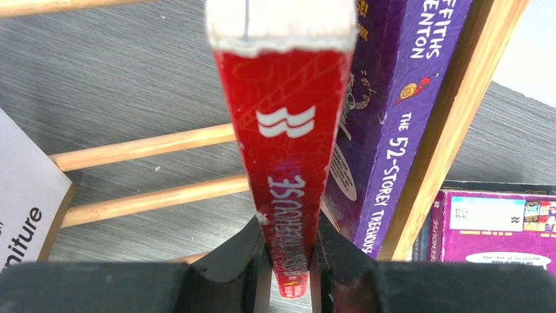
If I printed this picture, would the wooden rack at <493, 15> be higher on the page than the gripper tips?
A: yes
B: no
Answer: A
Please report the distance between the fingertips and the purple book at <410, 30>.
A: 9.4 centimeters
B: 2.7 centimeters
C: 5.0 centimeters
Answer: A
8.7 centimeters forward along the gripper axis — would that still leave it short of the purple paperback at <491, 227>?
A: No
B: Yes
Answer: A
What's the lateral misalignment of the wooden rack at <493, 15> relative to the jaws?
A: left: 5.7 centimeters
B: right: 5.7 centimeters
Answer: B
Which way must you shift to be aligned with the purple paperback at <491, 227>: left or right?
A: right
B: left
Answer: A
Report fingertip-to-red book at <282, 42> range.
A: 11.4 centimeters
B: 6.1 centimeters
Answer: A
